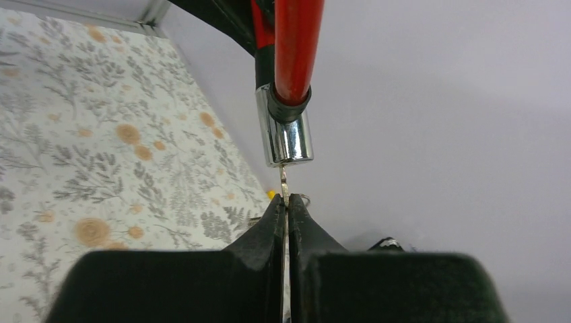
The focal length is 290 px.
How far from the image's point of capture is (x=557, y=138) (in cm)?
44.7

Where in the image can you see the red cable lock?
(295,47)

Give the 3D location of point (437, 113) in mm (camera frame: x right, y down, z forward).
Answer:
(262, -90, 508)

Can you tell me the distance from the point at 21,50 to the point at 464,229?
785 mm

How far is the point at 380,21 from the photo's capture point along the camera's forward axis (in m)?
0.513

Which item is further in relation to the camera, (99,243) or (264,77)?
(99,243)

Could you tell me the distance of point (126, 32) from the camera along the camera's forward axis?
0.615m

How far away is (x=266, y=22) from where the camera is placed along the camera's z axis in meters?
0.151

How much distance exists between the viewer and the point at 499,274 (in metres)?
0.525

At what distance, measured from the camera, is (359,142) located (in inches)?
22.81

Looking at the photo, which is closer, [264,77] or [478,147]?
[264,77]

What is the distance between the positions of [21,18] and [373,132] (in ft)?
2.029

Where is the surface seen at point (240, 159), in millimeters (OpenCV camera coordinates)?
(-113, -13, 683)

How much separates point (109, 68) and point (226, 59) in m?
0.243

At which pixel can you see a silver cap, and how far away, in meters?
(285, 131), 0.137 meters

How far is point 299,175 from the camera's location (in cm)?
65.7

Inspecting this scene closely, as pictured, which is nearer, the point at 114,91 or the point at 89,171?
the point at 89,171

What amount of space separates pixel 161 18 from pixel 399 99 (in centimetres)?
61.2

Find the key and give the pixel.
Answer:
(284, 183)

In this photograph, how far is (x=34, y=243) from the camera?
32.5cm
